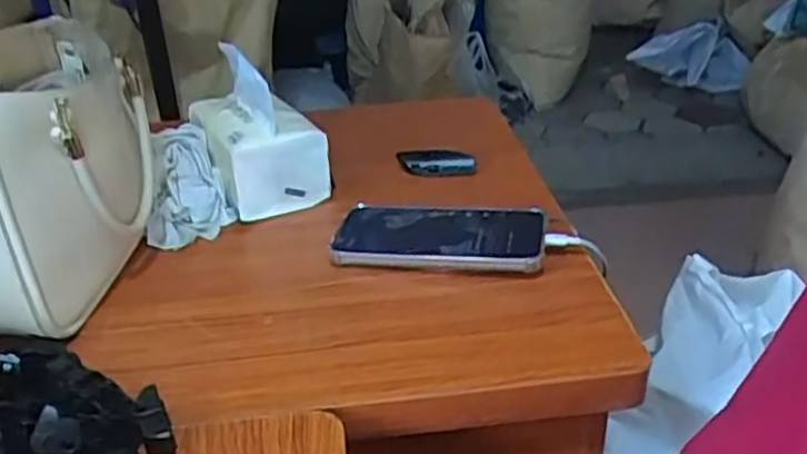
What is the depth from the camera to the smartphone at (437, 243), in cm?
61.4
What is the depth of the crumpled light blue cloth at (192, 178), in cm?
67.5
